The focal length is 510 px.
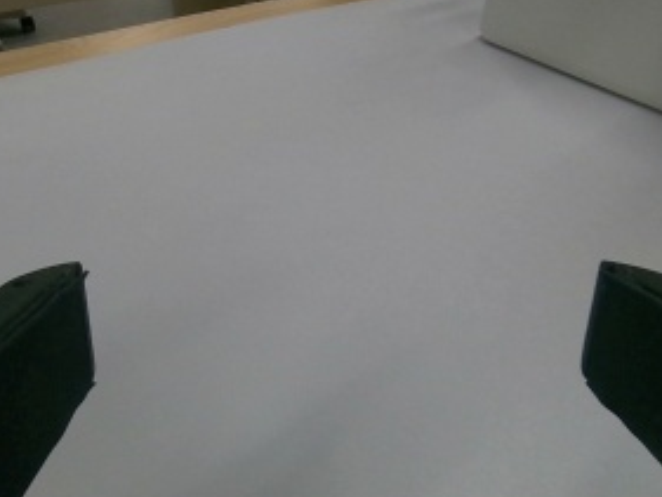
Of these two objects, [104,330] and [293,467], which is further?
[104,330]

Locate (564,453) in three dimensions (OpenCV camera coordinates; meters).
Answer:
(0.077, 0.068, 0.177)

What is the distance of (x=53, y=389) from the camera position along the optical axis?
7.6 centimetres

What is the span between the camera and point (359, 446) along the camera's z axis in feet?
0.554

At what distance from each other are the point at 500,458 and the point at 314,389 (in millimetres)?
65

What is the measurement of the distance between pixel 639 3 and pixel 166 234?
34.8 centimetres

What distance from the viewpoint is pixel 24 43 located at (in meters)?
1.698

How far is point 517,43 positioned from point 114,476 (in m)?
0.429

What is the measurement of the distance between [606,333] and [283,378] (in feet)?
0.407

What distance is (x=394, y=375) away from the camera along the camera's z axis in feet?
0.627

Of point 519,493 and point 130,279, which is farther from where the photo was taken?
point 130,279

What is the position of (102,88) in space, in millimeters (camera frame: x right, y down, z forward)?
(-154, -108, 330)

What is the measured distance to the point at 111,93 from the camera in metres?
0.326

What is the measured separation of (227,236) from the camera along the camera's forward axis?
0.777ft

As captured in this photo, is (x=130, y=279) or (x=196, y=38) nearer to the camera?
(x=130, y=279)

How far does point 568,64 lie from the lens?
41.1 centimetres

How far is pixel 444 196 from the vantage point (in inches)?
11.04

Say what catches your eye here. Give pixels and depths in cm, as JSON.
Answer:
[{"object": "long white bin", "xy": [644, 38], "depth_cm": 36.8}]
